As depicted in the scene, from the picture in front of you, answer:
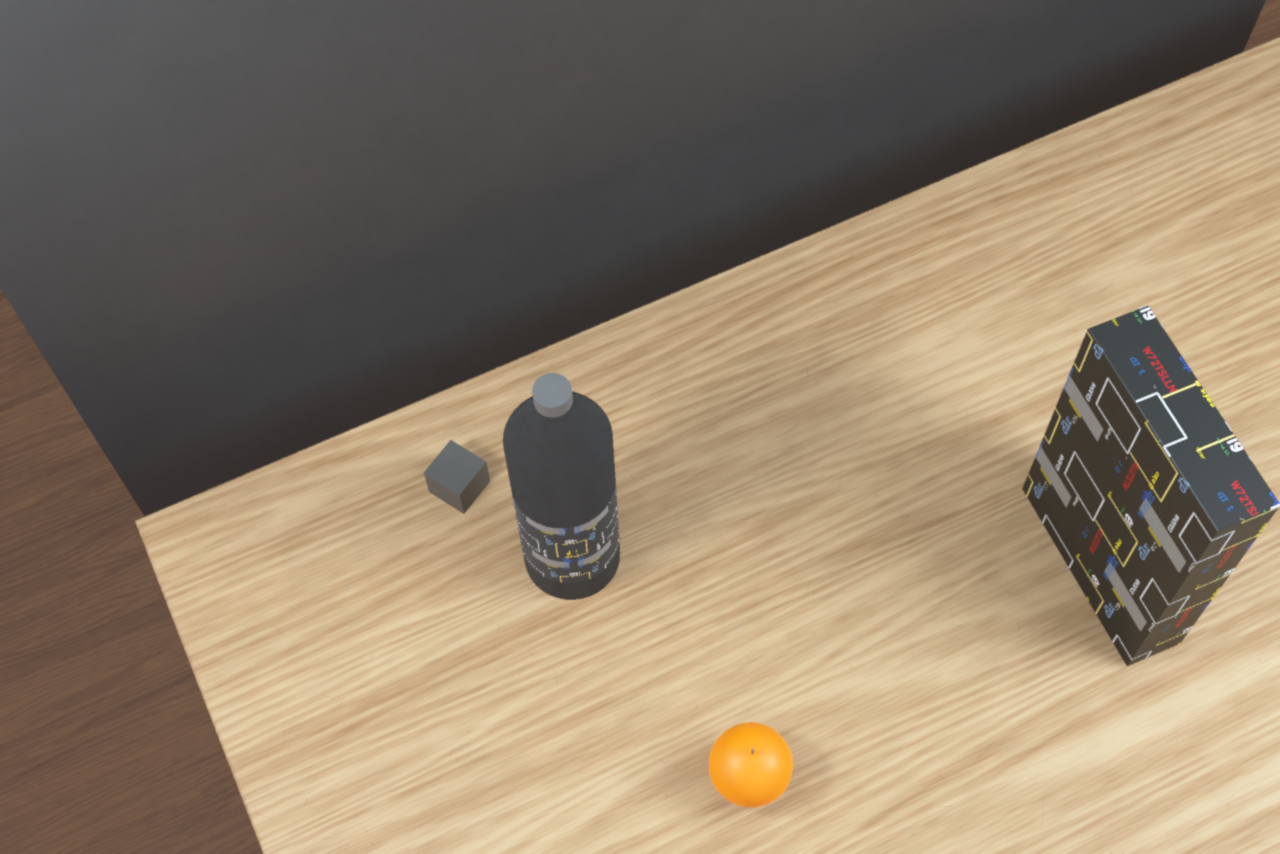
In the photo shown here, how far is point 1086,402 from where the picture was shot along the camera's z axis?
1.415 m

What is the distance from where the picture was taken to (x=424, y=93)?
1.494 m

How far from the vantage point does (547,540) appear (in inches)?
57.57

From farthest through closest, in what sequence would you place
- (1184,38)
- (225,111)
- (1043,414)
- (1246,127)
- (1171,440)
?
(1184,38) > (1246,127) > (1043,414) > (225,111) > (1171,440)

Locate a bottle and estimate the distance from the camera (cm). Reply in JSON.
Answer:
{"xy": [564, 489], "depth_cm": 137.2}

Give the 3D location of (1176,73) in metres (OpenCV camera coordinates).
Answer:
(0.643, -0.424, 2.089)

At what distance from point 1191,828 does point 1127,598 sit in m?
0.200

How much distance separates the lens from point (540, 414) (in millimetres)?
1328

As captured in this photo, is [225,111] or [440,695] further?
[440,695]

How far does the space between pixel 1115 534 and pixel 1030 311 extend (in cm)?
32.5

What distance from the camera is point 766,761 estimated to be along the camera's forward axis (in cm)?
143.5

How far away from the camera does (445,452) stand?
1599 mm

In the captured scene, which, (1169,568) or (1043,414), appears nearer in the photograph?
(1169,568)

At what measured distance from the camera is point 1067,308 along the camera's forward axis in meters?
1.709

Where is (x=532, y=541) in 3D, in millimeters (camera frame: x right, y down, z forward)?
(-92, 97, 1483)

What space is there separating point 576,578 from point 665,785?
0.194 metres

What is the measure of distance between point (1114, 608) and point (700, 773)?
38.7cm

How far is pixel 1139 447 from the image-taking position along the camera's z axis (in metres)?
1.353
